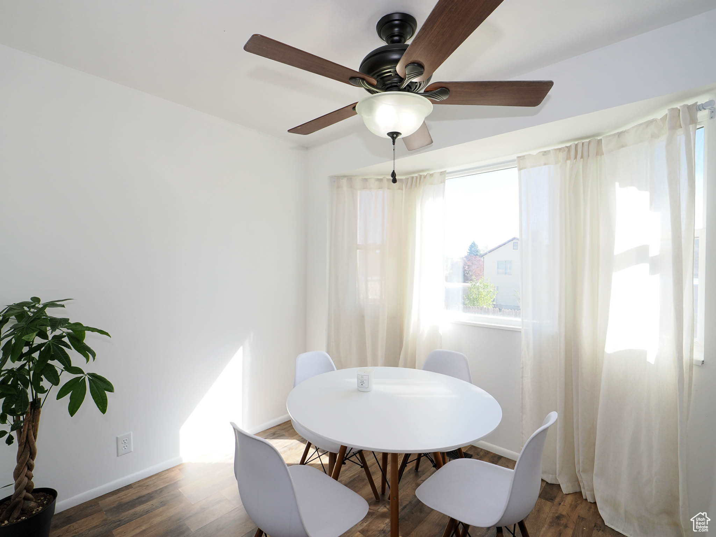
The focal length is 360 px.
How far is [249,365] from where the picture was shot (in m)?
3.14

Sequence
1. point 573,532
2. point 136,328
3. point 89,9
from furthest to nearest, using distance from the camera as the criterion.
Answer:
point 136,328, point 573,532, point 89,9

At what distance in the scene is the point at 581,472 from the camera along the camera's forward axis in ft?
7.55

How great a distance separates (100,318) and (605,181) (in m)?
3.30

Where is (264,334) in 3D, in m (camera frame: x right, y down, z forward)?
(-0.85, 0.60, 3.27)

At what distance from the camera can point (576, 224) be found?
7.87 feet

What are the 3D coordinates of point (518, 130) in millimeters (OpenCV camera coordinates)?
(1004, -861, 2248)

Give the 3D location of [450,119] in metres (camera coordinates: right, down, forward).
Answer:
(0.66, -1.06, 2.54)

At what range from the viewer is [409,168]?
3176 millimetres

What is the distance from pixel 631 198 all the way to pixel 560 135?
1.90 feet

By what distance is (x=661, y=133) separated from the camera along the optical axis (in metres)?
1.97

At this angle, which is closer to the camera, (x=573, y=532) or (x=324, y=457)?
(x=573, y=532)

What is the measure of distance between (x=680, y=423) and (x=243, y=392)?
9.65 feet

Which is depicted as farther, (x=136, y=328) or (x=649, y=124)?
(x=136, y=328)

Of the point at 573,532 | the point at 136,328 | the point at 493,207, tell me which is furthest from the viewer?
the point at 493,207

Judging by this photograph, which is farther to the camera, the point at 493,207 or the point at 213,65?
the point at 493,207

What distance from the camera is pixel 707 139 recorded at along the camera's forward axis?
191 cm

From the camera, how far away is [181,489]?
2.37 m

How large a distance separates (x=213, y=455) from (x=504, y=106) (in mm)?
3081

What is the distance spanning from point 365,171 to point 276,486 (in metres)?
2.63

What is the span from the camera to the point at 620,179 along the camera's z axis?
2.16m

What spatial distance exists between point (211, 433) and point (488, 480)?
7.10ft

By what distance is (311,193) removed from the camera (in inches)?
143
